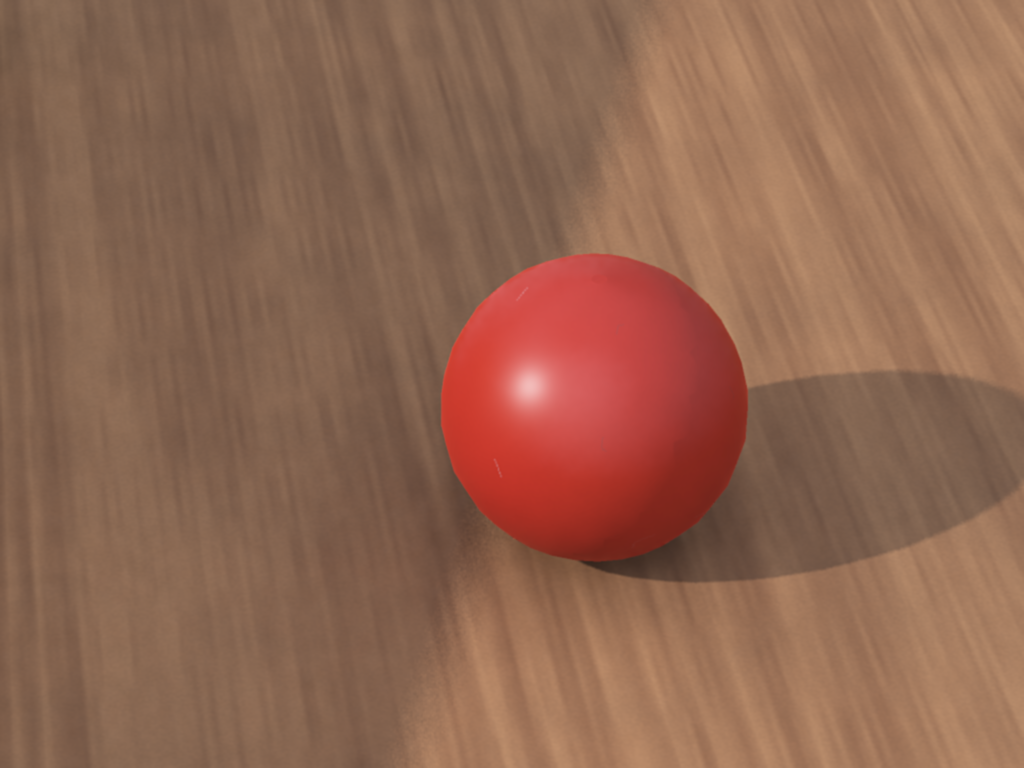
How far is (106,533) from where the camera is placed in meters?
0.631

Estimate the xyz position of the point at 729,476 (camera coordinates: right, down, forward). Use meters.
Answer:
(0.040, 0.017, 0.612)

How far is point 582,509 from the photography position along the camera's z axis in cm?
59.7

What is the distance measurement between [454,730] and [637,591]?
0.052 metres

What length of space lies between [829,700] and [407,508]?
0.308 ft

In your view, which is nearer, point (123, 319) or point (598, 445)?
point (598, 445)

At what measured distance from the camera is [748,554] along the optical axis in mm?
629

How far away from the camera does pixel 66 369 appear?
0.675 meters

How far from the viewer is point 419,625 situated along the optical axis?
24.03 inches

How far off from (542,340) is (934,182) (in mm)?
173

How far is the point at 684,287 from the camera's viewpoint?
61.1 centimetres

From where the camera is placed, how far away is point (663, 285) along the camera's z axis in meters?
0.605

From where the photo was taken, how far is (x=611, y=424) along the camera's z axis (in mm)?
590

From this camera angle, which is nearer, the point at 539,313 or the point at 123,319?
the point at 539,313

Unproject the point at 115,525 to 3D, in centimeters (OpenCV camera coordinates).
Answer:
(-7.5, 2.7, 63.3)

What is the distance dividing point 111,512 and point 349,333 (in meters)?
0.075
